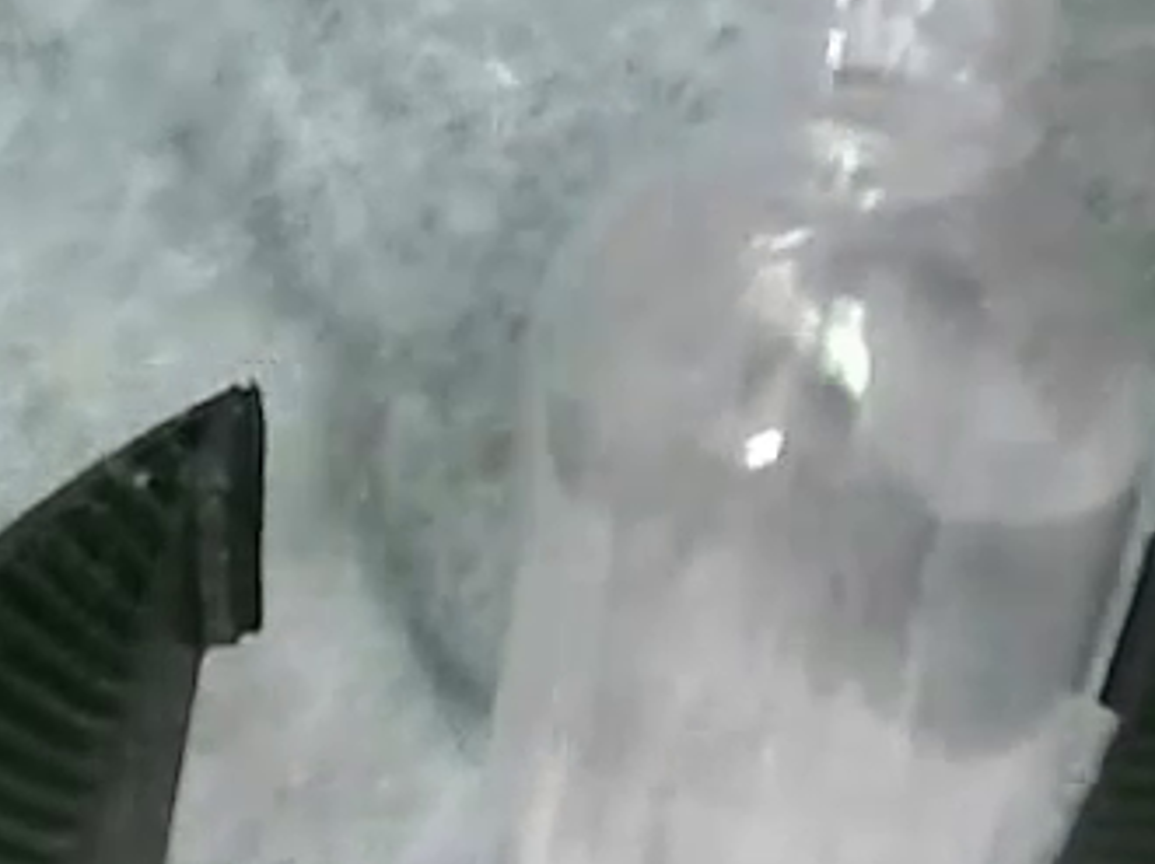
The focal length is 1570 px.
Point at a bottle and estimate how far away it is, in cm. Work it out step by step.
Location: (831, 386)
Endpoints: (523, 448), (1130, 502)
Span in the image = sqrt((1130 - 523)^2 + (502 - 448)^2) = 609 px
True span: about 5.0 cm
Distance from the camera = focal length * true span / span in the image = 1570 * 5.0 / 609 = 12.9 cm
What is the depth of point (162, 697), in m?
0.107
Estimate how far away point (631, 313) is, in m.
0.127
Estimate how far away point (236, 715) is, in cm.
15.0
